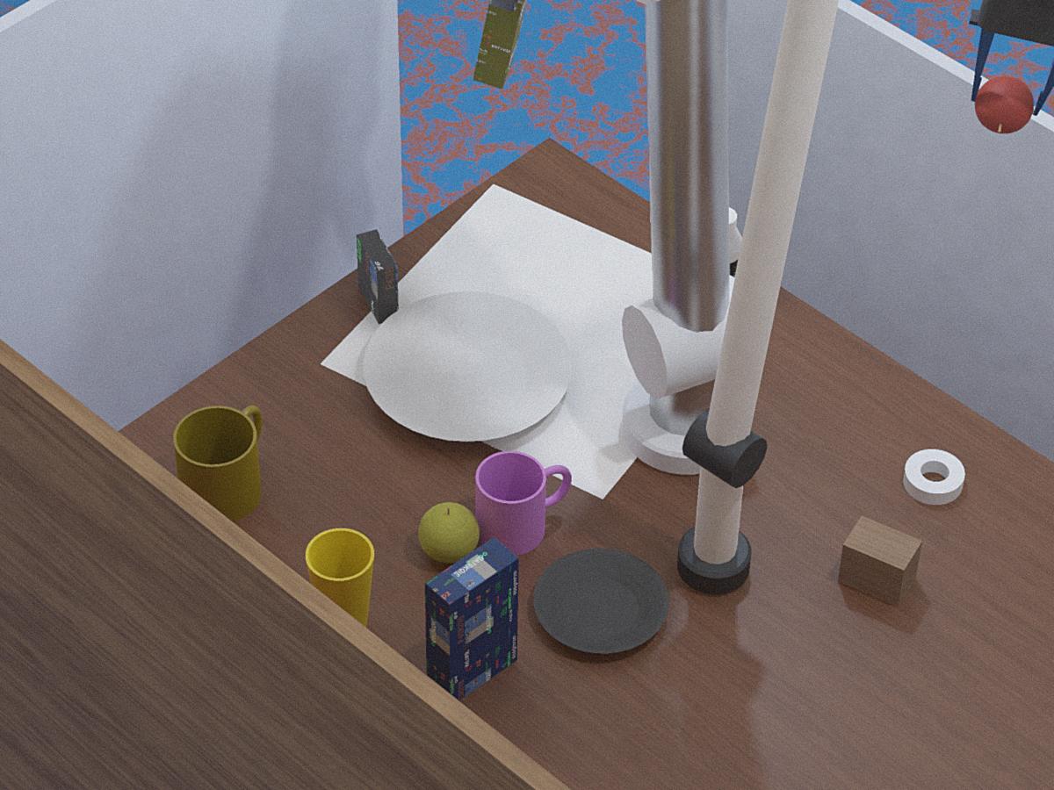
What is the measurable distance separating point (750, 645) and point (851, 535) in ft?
0.526

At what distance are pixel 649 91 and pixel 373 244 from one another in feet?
1.705

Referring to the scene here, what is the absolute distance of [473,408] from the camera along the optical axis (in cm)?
320.9

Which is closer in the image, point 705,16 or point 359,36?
point 705,16

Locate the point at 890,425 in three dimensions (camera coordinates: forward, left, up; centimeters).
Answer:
(320.6, -41.1, -3.4)

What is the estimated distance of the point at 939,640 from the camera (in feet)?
9.819

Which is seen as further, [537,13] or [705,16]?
[537,13]

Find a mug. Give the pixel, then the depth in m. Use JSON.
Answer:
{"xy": [515, 499], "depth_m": 3.107}

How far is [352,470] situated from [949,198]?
814 millimetres

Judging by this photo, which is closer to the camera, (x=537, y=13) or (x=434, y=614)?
(x=434, y=614)

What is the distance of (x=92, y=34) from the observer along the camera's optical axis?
3.237 metres

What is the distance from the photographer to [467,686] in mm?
2924

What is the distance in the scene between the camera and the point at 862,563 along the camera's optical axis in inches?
118.37

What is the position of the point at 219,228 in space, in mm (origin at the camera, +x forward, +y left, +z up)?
(3612, 392, 212)

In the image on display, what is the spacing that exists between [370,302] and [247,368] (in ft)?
0.553

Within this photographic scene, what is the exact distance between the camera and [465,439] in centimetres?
315.1

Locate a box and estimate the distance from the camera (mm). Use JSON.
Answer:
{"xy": [377, 275], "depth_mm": 3246}

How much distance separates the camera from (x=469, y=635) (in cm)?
286.5

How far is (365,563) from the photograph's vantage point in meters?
2.952
